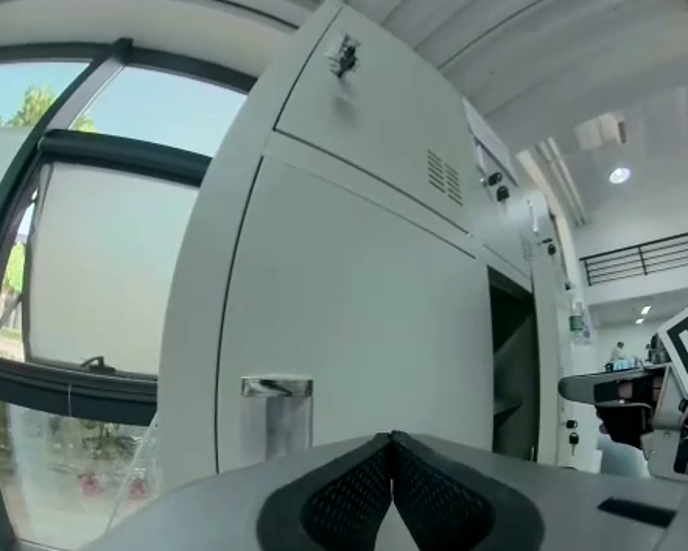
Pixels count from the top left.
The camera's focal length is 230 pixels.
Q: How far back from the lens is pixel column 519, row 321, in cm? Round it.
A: Looks like 43 cm.
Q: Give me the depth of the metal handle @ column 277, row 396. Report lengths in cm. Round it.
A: I'd say 12 cm.
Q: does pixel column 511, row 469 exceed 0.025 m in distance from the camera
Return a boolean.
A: True
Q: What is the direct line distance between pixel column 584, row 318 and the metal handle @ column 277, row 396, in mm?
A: Roughly 1145 mm.
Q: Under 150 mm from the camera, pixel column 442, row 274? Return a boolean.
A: False
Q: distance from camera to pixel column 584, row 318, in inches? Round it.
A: I'd say 26 in.
